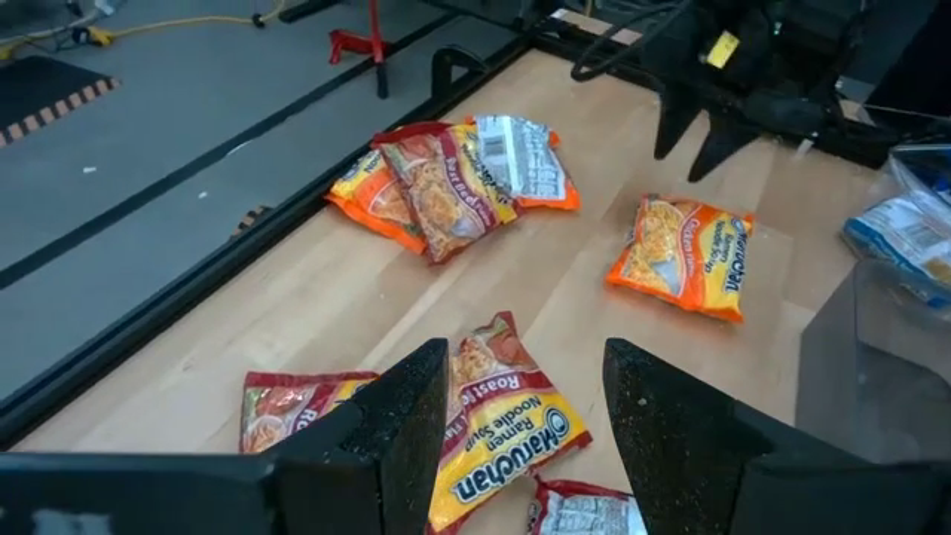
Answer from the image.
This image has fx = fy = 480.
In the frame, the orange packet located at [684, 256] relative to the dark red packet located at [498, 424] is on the right.
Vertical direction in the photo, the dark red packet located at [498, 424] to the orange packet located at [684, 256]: up.
